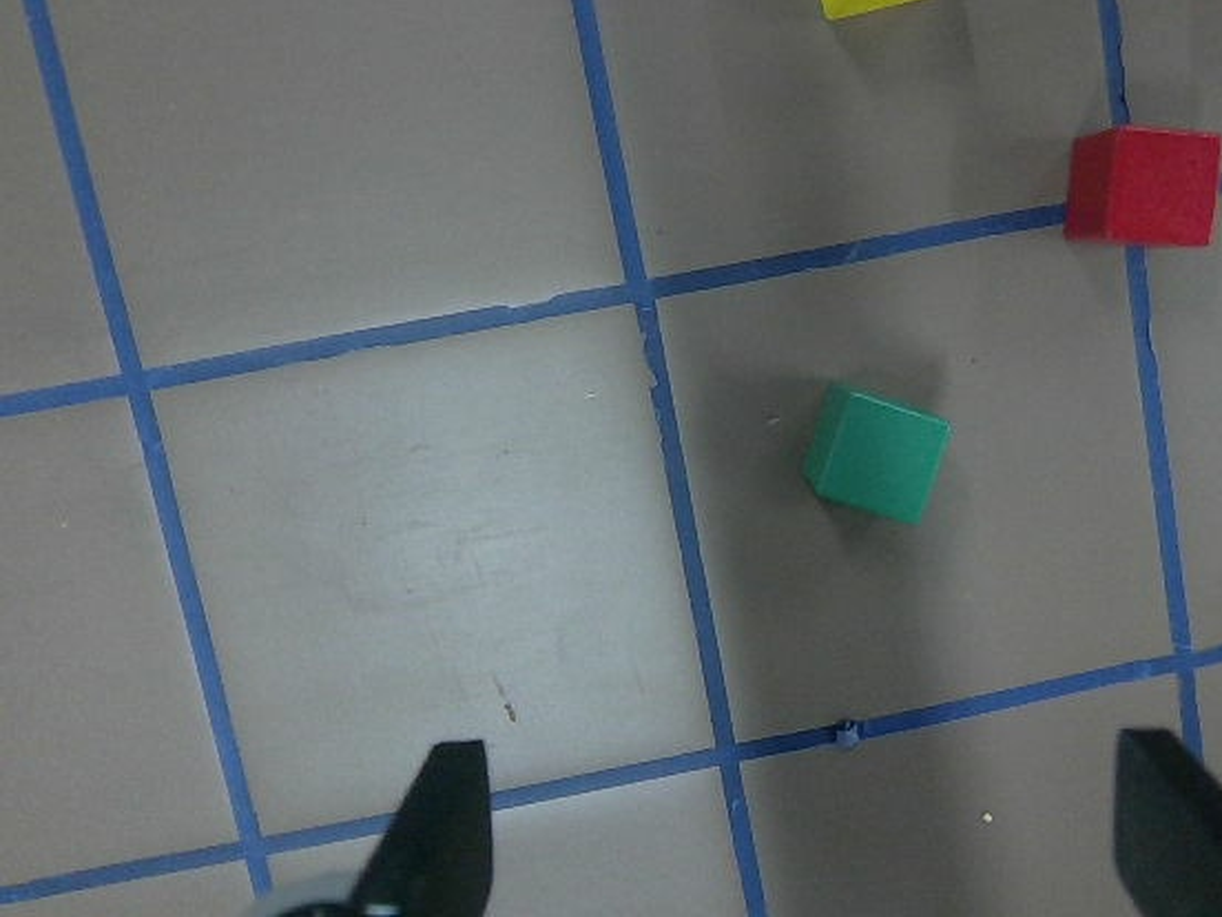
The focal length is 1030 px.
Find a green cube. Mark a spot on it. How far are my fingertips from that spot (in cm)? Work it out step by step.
Where the fingertips would meet: pixel (793, 758), depth: about 16.0 cm
Green cube: pixel (877, 450), depth: about 45.2 cm
Forward = object depth - fingertip depth = 45.2 - 16.0 = 29.2 cm
Right of the fingertips: about 6.0 cm
Down from the fingertips: about -3.1 cm
Straight-line distance = sqrt(forward^2 + right^2 + down^2) = sqrt(29.2^2 + 6.0^2 + (-3.1)^2) = 30.0 cm
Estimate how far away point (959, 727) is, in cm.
52.7
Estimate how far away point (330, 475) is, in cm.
48.9
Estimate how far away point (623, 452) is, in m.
0.497
